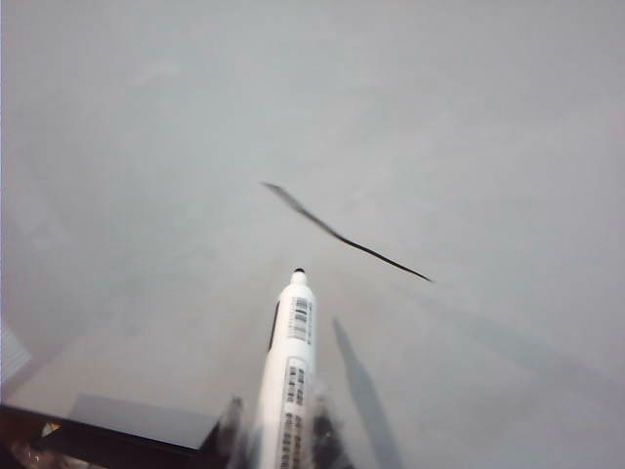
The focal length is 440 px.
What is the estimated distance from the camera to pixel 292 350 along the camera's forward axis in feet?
0.402
